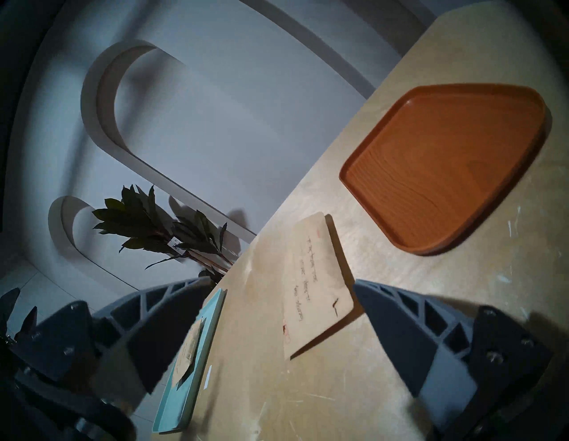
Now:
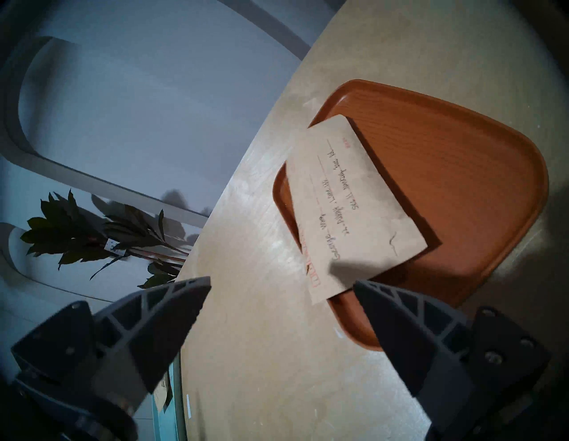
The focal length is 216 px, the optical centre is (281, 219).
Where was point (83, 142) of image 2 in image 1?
[173, 151]
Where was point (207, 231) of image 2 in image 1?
[270, 224]
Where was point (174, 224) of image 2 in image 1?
[233, 239]
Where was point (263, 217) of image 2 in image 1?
[326, 199]
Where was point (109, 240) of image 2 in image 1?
[174, 238]
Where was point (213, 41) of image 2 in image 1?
[298, 83]
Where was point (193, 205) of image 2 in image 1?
[253, 227]
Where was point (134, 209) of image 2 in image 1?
[203, 216]
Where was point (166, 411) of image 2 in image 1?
[181, 385]
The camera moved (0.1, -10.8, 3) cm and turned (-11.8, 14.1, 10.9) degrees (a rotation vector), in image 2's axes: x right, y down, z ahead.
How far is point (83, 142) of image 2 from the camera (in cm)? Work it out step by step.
In image 1: (173, 151)
Lens distortion: too large to triangulate
Depth ≈ 116.3 cm
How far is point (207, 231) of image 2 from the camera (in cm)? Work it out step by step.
In image 1: (270, 224)
Lens distortion: small
Without the rotation = (270, 224) rotated by (11.8, -14.1, -10.9) degrees = (211, 186)
Parallax in y = 186 − 231 = -45 px
Pixels from centre = 186 − 219 = -33 px
Depth = (focal length × move down − pixels from centre × move ahead) ÷ parallax = (216 × (-10.8) − (-33) × 3) ÷ (-45) = (-2332.8 − (-99)) ÷ (-45) = -2233.8 ÷ (-45) = 49.6 cm
